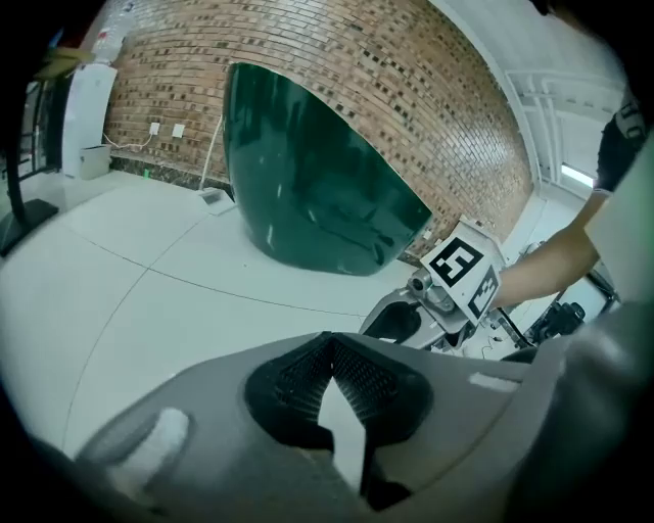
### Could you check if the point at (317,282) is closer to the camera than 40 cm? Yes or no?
No

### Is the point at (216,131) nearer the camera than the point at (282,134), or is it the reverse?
The point at (282,134)

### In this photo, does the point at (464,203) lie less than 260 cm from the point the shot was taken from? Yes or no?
Yes

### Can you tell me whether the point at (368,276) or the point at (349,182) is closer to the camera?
The point at (349,182)

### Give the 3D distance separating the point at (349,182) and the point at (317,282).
42 cm

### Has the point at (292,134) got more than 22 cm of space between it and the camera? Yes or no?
Yes

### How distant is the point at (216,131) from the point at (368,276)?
134 cm

